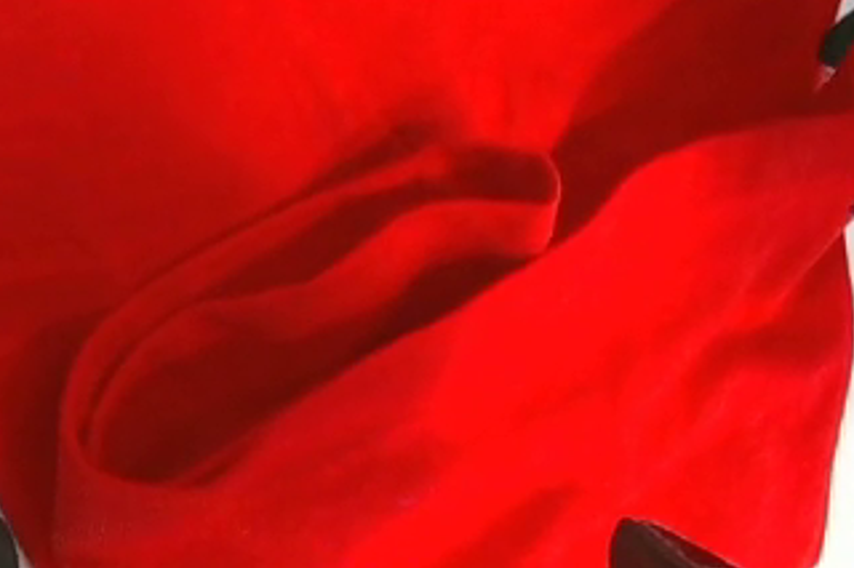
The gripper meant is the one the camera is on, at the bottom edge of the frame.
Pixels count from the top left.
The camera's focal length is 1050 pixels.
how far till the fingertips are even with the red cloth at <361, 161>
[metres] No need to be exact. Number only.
0.04
